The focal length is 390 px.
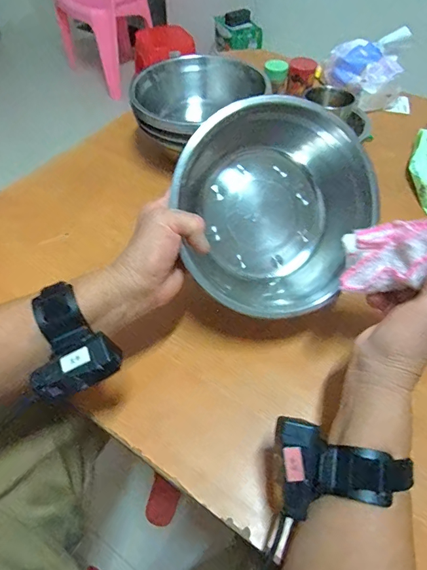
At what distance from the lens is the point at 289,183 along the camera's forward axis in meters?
0.44

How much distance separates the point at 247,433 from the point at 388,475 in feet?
0.48

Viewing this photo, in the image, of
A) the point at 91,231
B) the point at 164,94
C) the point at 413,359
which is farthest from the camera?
the point at 164,94

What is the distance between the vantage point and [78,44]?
2.11m

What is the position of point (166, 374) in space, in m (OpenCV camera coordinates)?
(-0.053, 0.099, 0.428)

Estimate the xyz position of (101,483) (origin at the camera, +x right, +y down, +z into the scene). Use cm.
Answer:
(-28.2, 50.2, 97.5)

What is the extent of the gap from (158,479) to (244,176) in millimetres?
840

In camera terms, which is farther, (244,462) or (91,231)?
(91,231)

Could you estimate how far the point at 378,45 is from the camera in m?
0.70

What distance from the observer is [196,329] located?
455 mm

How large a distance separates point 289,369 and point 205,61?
19.64 inches

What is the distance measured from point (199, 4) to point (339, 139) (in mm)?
2175

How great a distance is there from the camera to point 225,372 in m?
0.43

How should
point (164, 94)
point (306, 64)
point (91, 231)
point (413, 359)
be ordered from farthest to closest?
point (306, 64) → point (164, 94) → point (91, 231) → point (413, 359)

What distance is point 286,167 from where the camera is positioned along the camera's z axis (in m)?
0.44

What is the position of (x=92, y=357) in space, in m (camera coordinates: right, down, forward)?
(-0.096, 0.057, 0.307)

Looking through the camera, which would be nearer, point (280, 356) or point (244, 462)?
point (244, 462)

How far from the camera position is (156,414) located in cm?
40.6

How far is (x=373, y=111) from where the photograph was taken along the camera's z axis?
75.2 centimetres

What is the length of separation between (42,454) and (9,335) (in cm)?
21.6

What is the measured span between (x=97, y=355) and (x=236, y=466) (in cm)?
17.9

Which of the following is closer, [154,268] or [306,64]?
[154,268]

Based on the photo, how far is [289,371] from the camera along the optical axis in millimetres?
427
